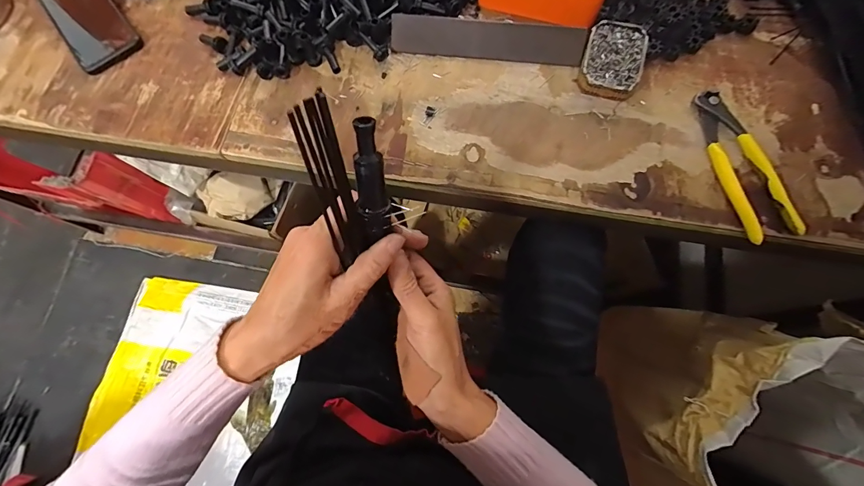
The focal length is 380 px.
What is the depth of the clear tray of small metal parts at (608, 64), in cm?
42.6
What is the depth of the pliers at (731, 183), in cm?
38.2
